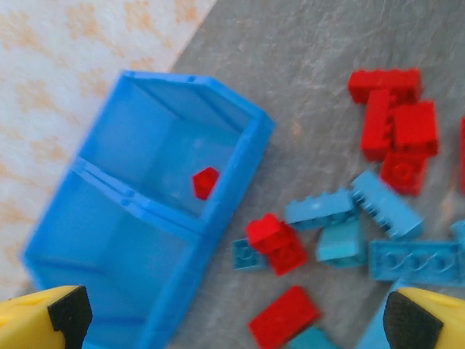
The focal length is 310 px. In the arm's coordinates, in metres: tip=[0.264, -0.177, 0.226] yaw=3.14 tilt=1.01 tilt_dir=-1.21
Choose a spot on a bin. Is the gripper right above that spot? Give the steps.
Bin: at (143, 218)
Where the gripper would land: (366, 324)
Gap right in the image: about -0.174 m
Gap up in the image: about 0.098 m
Image right, in the arm's axes = (cos(yaw), sin(yaw)) = (cos(3.14), sin(3.14)) = (-1.000, 0.002)
Image up, in the arm's axes = (-sin(yaw), cos(yaw)) = (-0.002, -1.000)
Move = gap right * image right + gap up * image up = -0.174 * (-1.000, 0.002) + 0.098 * (-0.002, -1.000) = (0.174, -0.098) m
Goal = tip + move = (0.264, -0.177) + (0.174, -0.098) = (0.438, -0.275) m
Length of the move = sqrt(0.174^2 + (-0.098)^2) = 0.200 m
Lined up (within 0.02 m)? 0.200 >= 0.02, so no
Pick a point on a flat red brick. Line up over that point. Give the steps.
Flat red brick: at (284, 315)
Where the gripper would land: (366, 324)
Gap right in the image: about -0.067 m
Gap up in the image: about 0.009 m
Image right, in the arm's axes = (cos(yaw), sin(yaw)) = (cos(3.14), sin(3.14)) = (-1.000, 0.002)
Image up, in the arm's axes = (-sin(yaw), cos(yaw)) = (-0.002, -1.000)
Move = gap right * image right + gap up * image up = -0.067 * (-1.000, 0.002) + 0.009 * (-0.002, -1.000) = (0.067, -0.009) m
Goal = tip + move = (0.264, -0.177) + (0.067, -0.009) = (0.331, -0.186) m
Length of the move = sqrt(0.067^2 + (-0.009)^2) = 0.068 m
Lined up to begin with (within 0.02 m)? 0.068 >= 0.02, so no
